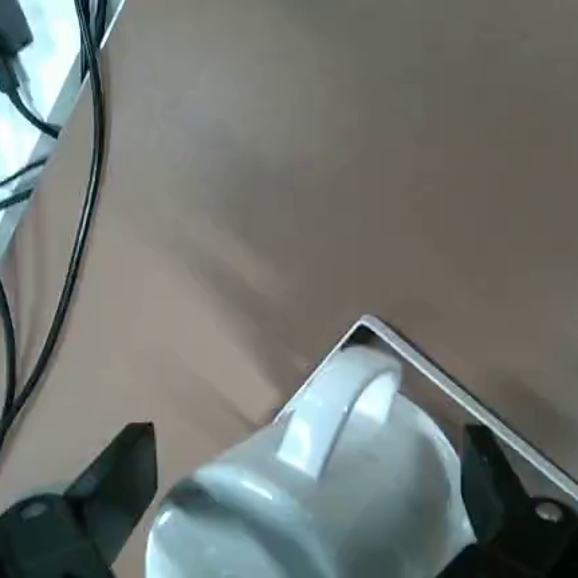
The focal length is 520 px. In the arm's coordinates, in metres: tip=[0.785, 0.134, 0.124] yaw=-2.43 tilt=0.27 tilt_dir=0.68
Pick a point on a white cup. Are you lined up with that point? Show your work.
White cup: at (335, 518)
Spot straight below the gripper: (311, 432)
Error right in the image ≈ 0.013 m
Error up in the image ≈ -0.016 m
Image right, in the arm's axes = (cos(yaw), sin(yaw)) = (cos(-2.43), sin(-2.43)) = (-0.757, -0.653)
Image up, in the arm's axes = (-sin(yaw), cos(yaw)) = (0.653, -0.757)
Move = error right × image right + error up × image up = 0.013 × (-0.757, -0.653) + (-0.016) × (0.653, -0.757) = (-0.020, 0.004) m
Target = tip + move = (0.785, 0.134) + (-0.020, 0.004) = (0.765, 0.138) m
Distance to move = √((-0.020)² + 0.004²) = 0.02040 m
Lined up (within 0.02 m)? 0.02040 ≥ 0.02, so no
